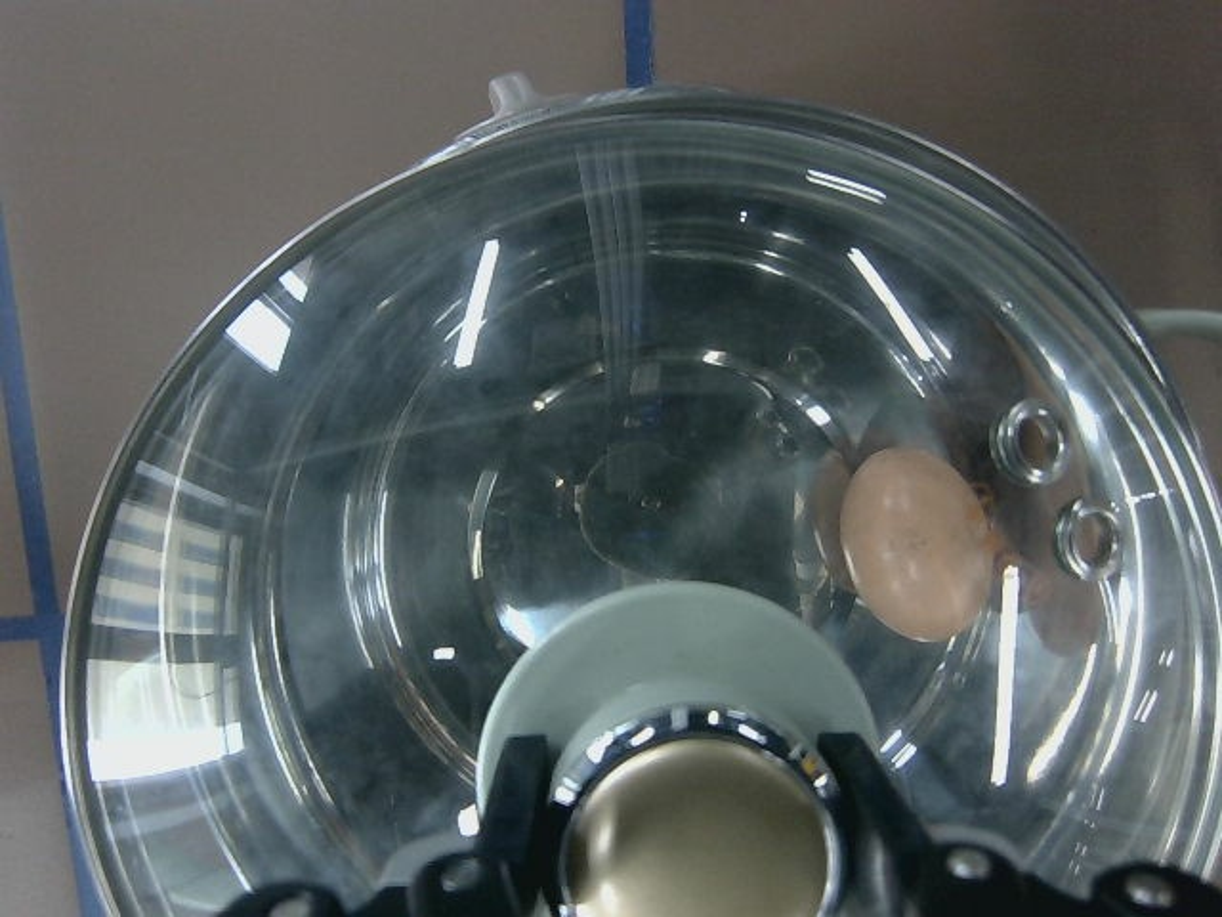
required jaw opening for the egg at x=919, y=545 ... 4.4 cm
